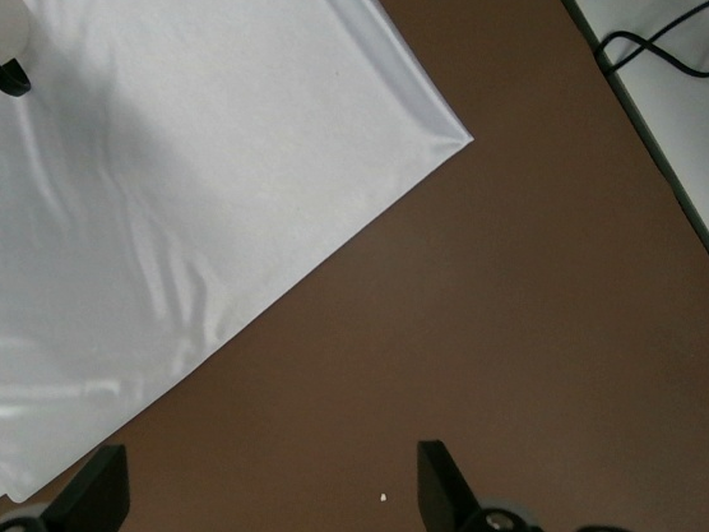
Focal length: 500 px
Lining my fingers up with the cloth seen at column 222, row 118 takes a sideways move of 7.5 cm left.
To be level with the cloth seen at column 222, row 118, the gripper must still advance 38.7 cm.
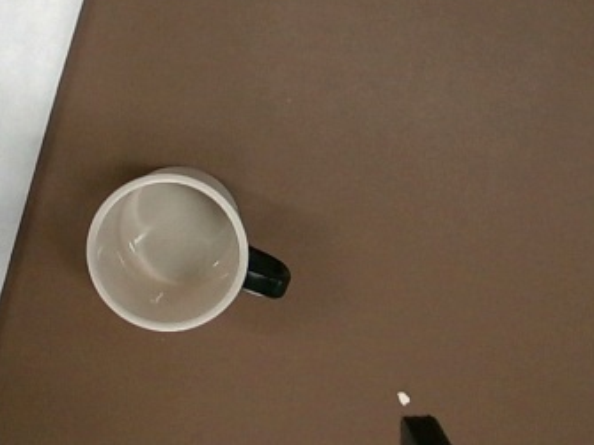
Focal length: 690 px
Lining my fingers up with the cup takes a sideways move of 3.8 cm left.
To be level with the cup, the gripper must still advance 32.7 cm.
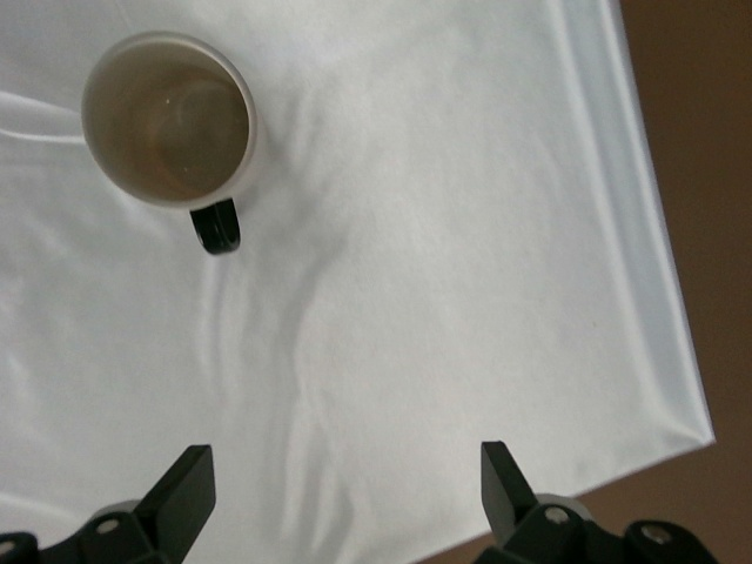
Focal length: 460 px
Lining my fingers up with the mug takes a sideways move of 13.7 cm left.
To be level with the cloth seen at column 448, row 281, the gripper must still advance 21.7 cm.
